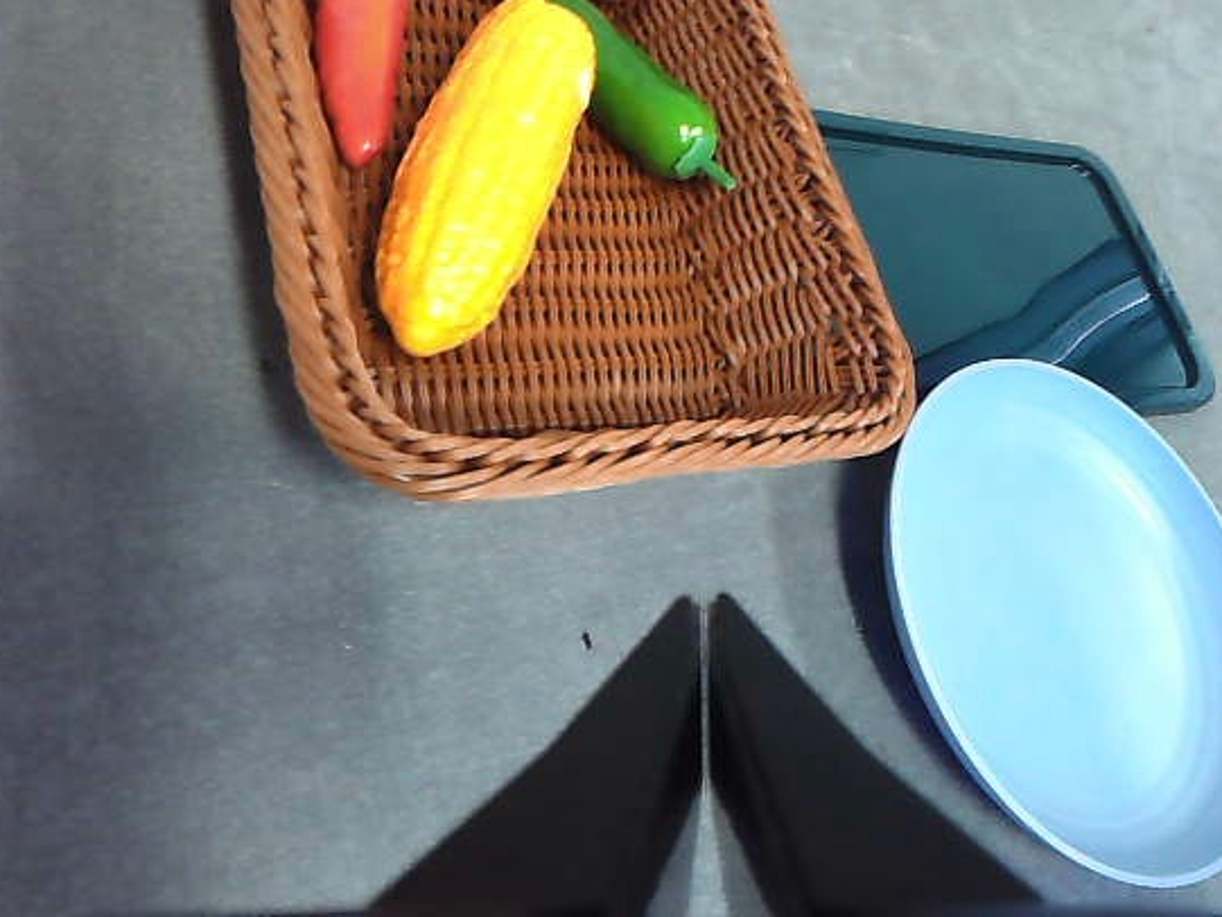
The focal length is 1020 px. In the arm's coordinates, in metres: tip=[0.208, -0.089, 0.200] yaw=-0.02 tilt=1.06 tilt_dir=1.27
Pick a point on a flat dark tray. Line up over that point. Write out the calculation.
Flat dark tray: pixel (1006, 265)
Going straight down, the gripper lands at: (378, 889)
Gap right in the image: about 0.250 m
Gap up in the image: about 0.297 m
Image right, in the arm's axes = (cos(yaw), sin(yaw)) = (cos(-0.02), sin(-0.02)) = (1.000, -0.020)
Image up, in the arm's axes = (-sin(yaw), cos(yaw)) = (0.020, 1.000)
Move = gap right * image right + gap up * image up = 0.250 * (1.000, -0.020) + 0.297 * (0.020, 1.000) = (0.256, 0.292) m
Goal = tip + move = (0.208, -0.089) + (0.256, 0.292) = (0.464, 0.203) m
Length of the move = sqrt(0.256^2 + 0.292^2) = 0.388 m
Lined up to begin with (within 0.02 m)? 0.388 >= 0.02, so no
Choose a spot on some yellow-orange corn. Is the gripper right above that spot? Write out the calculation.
Yellow-orange corn: pixel (482, 172)
Going straight down, the gripper lands at: (378, 889)
Gap right in the image: about -0.019 m, ignoring height (the point only appears right of the landing spot because of the viewpoint)
Gap up in the image: about 0.181 m
Image right, in the arm's axes = (cos(yaw), sin(yaw)) = (cos(-0.02), sin(-0.02)) = (1.000, -0.020)
Image up, in the arm's axes = (-sin(yaw), cos(yaw)) = (0.020, 1.000)
Move = gap right * image right + gap up * image up = -0.019 * (1.000, -0.020) + 0.181 * (0.020, 1.000) = (-0.015, 0.181) m
Goal = tip + move = (0.208, -0.089) + (-0.015, 0.181) = (0.193, 0.092) m
Length of the move = sqrt((-0.015)^2 + 0.181^2) = 0.182 m
Lined up (within 0.02 m)? 0.182 >= 0.02, so no
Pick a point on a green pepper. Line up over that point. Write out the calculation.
Green pepper: pixel (601, 48)
Going straight down, the gripper lands at: (378, 889)
Gap right in the image: about 0.017 m
Gap up in the image: about 0.275 m
Image right, in the arm's axes = (cos(yaw), sin(yaw)) = (cos(-0.02), sin(-0.02)) = (1.000, -0.020)
Image up, in the arm's axes = (-sin(yaw), cos(yaw)) = (0.020, 1.000)
Move = gap right * image right + gap up * image up = 0.017 * (1.000, -0.020) + 0.275 * (0.020, 1.000) = (0.023, 0.275) m
Goal = tip + move = (0.208, -0.089) + (0.023, 0.275) = (0.231, 0.186) m
Length of the move = sqrt(0.023^2 + 0.275^2) = 0.276 m
Lined up to begin with (within 0.02 m)? 0.276 >= 0.02, so no
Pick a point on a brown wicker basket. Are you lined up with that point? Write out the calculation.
Brown wicker basket: pixel (807, 285)
Going straight down, the gripper lands at: (378, 889)
Gap right in the image: about 0.101 m
Gap up in the image: about 0.192 m
Image right, in the arm's axes = (cos(yaw), sin(yaw)) = (cos(-0.02), sin(-0.02)) = (1.000, -0.020)
Image up, in the arm's axes = (-sin(yaw), cos(yaw)) = (0.020, 1.000)
Move = gap right * image right + gap up * image up = 0.101 * (1.000, -0.020) + 0.192 * (0.020, 1.000) = (0.105, 0.190) m
Goal = tip + move = (0.208, -0.089) + (0.105, 0.190) = (0.313, 0.101) m
Length of the move = sqrt(0.105^2 + 0.190^2) = 0.217 m
Lined up (within 0.02 m)? 0.217 >= 0.02, so no
